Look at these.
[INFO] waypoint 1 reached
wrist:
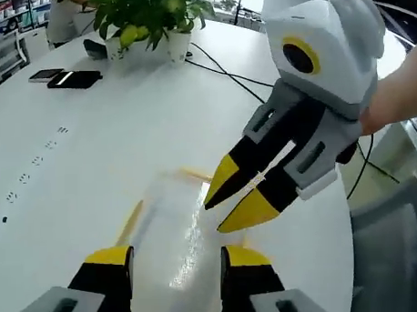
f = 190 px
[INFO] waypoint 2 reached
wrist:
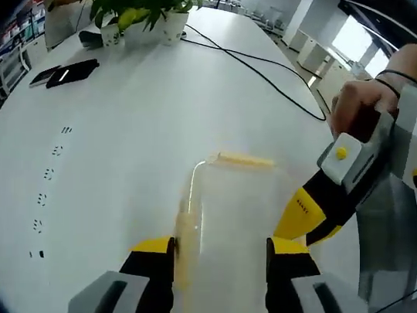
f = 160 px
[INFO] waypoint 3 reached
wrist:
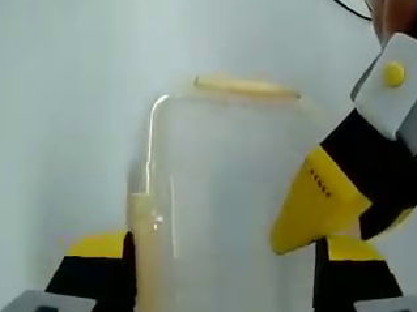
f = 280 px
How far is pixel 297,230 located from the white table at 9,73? 227 mm.
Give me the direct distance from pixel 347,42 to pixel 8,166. 393 mm.
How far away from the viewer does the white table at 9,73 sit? 173 mm.
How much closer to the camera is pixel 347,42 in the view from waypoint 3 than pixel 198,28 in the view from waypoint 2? 245 mm.
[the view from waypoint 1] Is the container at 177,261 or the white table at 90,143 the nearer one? The container.
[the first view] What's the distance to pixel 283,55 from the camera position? 111 mm.
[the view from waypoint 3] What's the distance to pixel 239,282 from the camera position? 183 mm.
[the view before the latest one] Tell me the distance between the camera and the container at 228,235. 184 mm.
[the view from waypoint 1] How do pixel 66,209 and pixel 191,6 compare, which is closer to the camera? Pixel 66,209.
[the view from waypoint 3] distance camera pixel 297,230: 116 mm.
